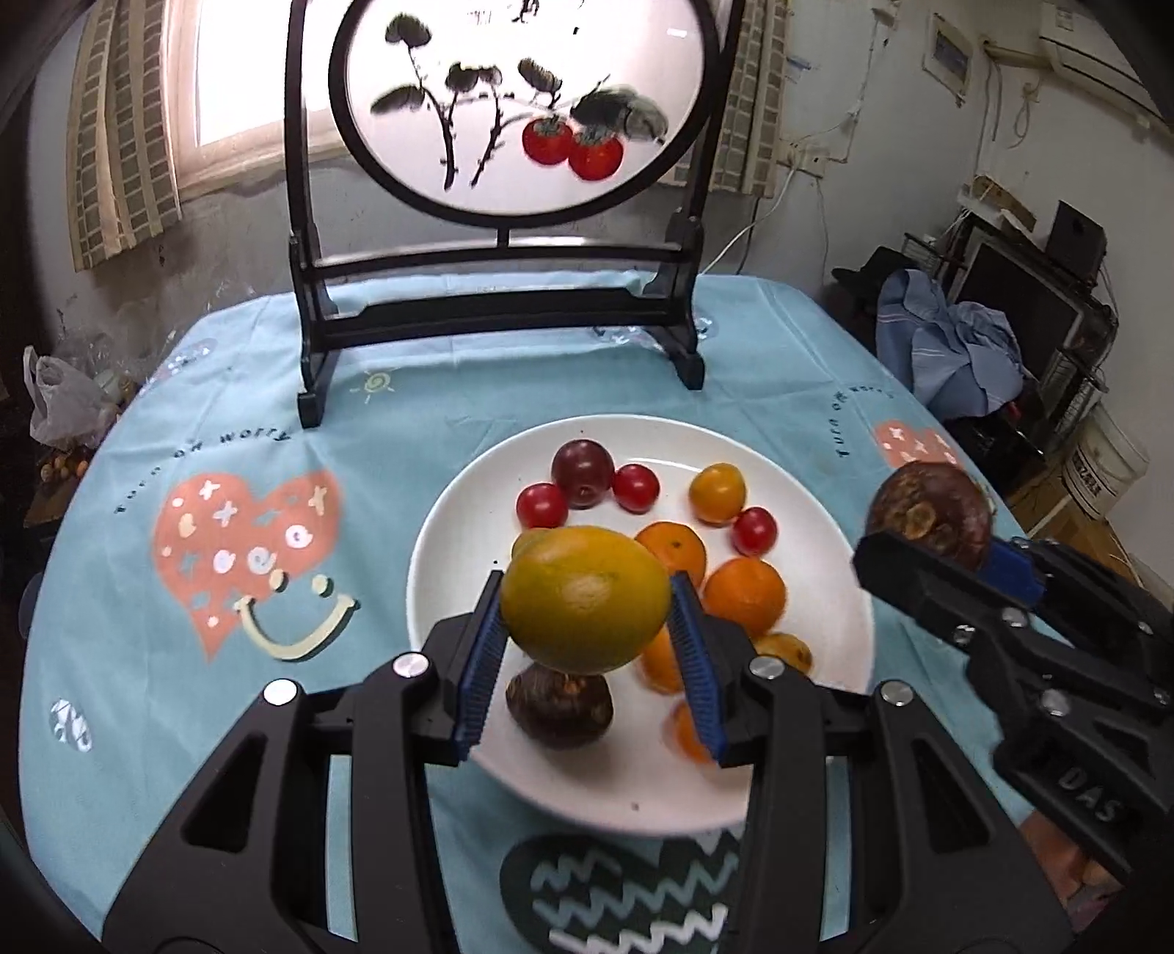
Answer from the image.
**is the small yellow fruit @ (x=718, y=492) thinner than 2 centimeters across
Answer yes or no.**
No.

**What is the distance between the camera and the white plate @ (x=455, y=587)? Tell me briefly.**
That's 22.3 centimeters.

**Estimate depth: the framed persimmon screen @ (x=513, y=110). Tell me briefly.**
Its depth is about 26.1 centimeters.

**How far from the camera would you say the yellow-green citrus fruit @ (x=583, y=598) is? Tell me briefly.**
It's roughly 9.5 centimeters from the lens.

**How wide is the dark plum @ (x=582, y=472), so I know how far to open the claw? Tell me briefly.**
Just about 3.7 centimeters.

